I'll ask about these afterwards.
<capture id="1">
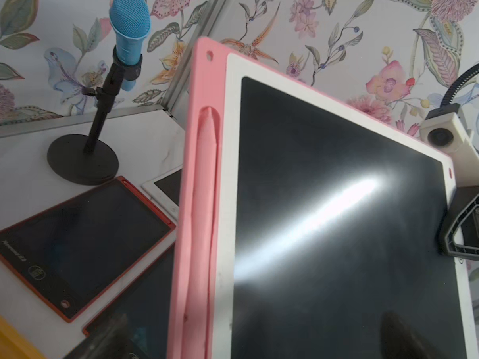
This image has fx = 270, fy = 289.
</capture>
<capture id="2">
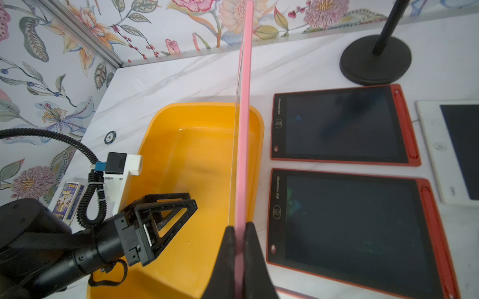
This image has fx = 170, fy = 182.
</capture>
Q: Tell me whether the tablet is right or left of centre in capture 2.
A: right
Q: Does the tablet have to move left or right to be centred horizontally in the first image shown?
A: right
